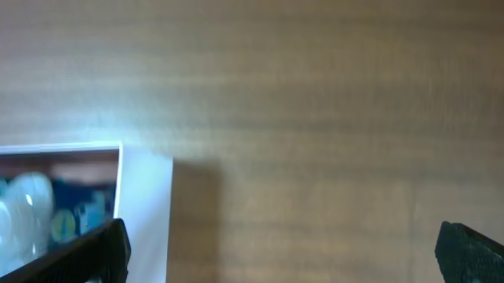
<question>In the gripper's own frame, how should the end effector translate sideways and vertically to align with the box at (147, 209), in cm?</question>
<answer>It's 13 centimetres to the left and 13 centimetres down in the gripper's frame.</answer>
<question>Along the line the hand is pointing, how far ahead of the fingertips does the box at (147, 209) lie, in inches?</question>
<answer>6 inches forward.</answer>
